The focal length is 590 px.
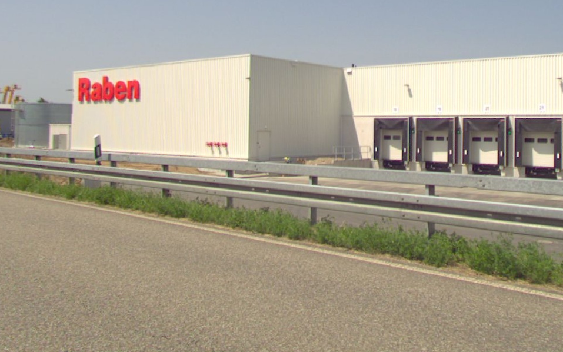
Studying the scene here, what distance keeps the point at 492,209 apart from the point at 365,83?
26.9m

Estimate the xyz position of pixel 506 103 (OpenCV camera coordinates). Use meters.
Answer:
(16.10, -4.96, 40.34)

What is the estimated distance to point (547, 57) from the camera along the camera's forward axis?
38.0 meters

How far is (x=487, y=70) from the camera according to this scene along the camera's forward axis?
1617 inches

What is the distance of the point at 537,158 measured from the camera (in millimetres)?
39230

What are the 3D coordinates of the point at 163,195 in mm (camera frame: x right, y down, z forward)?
(-2314, 357, 12088)

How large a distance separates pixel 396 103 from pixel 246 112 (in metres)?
12.5

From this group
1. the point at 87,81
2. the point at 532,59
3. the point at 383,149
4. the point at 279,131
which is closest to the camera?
the point at 532,59

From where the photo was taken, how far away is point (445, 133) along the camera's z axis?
4405cm

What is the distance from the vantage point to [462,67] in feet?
139

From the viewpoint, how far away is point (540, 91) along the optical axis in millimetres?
38541

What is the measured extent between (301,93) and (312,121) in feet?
8.52

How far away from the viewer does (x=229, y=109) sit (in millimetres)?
44157

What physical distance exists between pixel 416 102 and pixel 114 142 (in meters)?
27.3

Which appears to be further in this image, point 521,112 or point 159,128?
point 159,128

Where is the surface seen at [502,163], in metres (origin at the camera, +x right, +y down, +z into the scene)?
(15.55, -0.81, 40.10)

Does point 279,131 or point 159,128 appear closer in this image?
point 279,131

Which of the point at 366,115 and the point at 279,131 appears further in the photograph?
the point at 366,115

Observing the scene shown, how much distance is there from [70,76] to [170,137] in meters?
16.1

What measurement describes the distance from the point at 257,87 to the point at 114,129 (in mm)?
17592

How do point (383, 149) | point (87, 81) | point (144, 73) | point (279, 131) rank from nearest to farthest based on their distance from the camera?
point (279, 131), point (383, 149), point (144, 73), point (87, 81)

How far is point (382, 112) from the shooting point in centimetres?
4771

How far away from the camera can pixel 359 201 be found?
89.7 feet
